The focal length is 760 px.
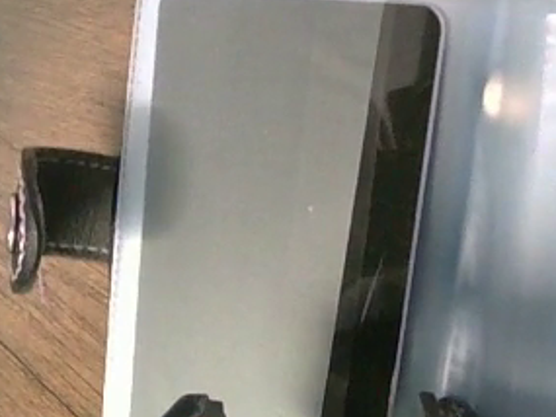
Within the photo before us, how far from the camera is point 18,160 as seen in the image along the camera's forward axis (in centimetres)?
18.9

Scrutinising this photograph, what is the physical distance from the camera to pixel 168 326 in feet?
0.41

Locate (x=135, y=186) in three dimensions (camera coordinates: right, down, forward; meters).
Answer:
(-0.024, -0.004, 0.132)

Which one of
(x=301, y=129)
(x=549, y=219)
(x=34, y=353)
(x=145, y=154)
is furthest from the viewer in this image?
(x=34, y=353)

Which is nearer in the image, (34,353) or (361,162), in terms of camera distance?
(361,162)

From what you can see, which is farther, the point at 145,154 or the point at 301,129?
the point at 145,154

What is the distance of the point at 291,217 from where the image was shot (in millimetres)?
103

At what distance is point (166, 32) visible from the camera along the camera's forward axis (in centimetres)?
12.2

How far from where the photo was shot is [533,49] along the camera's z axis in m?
0.08

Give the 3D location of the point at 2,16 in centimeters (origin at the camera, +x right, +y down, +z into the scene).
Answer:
(-6.8, -4.8, 18.9)

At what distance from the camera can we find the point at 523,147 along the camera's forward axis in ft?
0.26

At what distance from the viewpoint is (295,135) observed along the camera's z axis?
101 millimetres

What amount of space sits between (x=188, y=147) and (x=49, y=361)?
0.09 m

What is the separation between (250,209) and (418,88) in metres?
0.03

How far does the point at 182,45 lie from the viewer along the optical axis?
4.68 inches

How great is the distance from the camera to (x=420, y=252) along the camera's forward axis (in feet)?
0.29

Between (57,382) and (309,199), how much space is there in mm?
108

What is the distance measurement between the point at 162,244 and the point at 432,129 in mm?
56

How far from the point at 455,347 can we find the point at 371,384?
0.01 m

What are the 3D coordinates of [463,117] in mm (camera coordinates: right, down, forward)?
(21, -10, 83)

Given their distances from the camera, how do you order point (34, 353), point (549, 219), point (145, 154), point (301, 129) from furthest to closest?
1. point (34, 353)
2. point (145, 154)
3. point (301, 129)
4. point (549, 219)

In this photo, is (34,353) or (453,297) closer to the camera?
(453,297)
